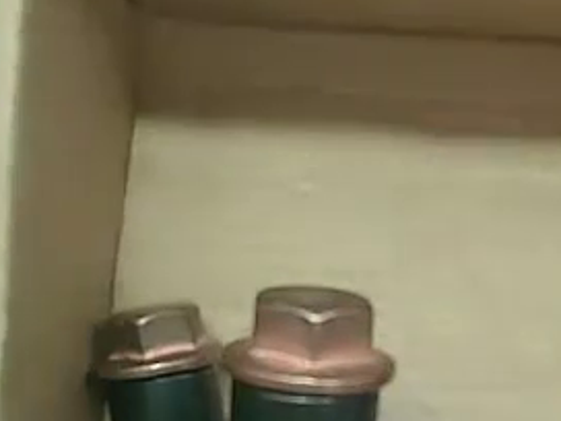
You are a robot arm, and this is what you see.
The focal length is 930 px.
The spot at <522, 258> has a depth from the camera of 158 mm.
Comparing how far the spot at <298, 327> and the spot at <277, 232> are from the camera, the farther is the spot at <277, 232>.
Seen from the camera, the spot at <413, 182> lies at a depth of 160 mm.
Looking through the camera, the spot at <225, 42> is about 162 mm away.
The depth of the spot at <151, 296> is 160 mm.
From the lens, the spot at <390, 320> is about 159 mm away.
